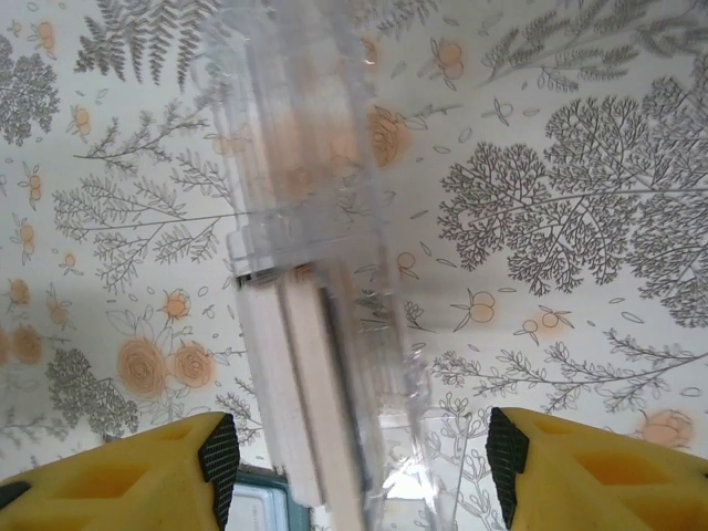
<question>I want to know how far the surface at x=669, y=173 is from the camera. I need it in mm. Reply in plain English.</question>
<answer>Looks like 176 millimeters.</answer>
<question>What's the range from the camera to the surface at x=190, y=160? I need it in mm. Reply in plain English.</question>
<answer>Estimated at 249 millimeters.</answer>
<question>The surface at x=638, y=105 is how far from the camera? I need it in mm. Reply in plain English.</question>
<answer>Looks like 176 millimeters.</answer>
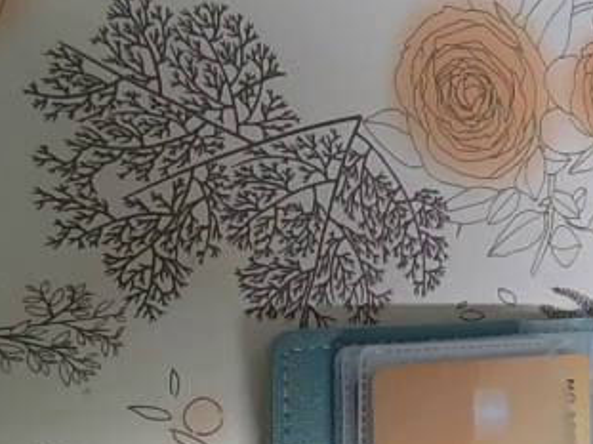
<question>I want to know how far the surface at x=424, y=277 is from the camera. I need it in mm. Reply in plain English.</question>
<answer>Looks like 159 millimeters.</answer>
<question>What's the range from the camera to the surface at x=418, y=418? I need it in mm. Reply in plain English.</question>
<answer>Estimated at 143 millimeters.</answer>
<question>The surface at x=243, y=300 is how far from the camera? I need it in mm. Reply in plain English.</question>
<answer>Looks like 147 millimeters.</answer>
